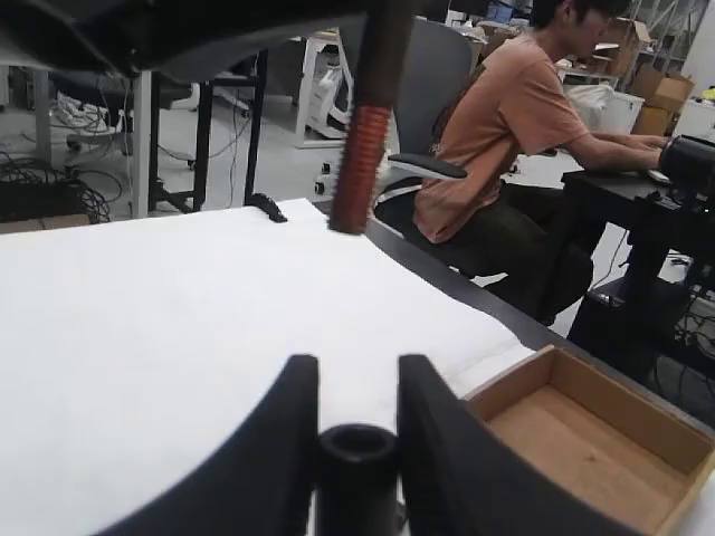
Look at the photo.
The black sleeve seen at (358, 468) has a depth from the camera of 9.9 centimetres.
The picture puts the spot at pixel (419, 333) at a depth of 57.3 centimetres.
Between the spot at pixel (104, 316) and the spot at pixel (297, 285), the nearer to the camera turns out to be the spot at pixel (104, 316).
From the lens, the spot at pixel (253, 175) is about 235.8 centimetres away.
